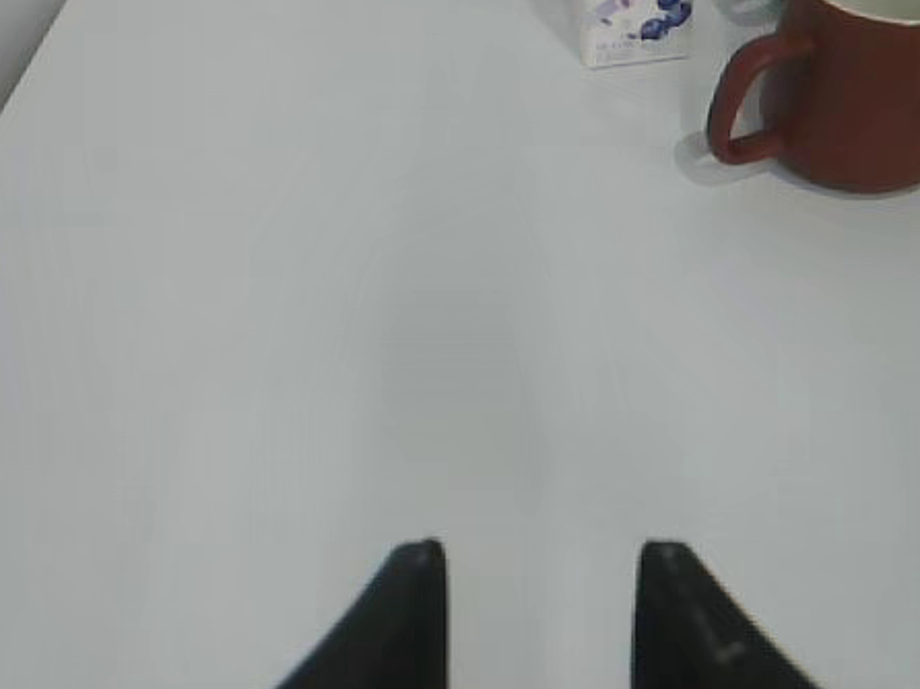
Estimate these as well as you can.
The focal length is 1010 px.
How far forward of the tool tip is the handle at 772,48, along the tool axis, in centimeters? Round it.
Roughly 32 centimeters.

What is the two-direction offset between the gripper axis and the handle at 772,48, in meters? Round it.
Shift 0.10 meters right and 0.04 meters up.

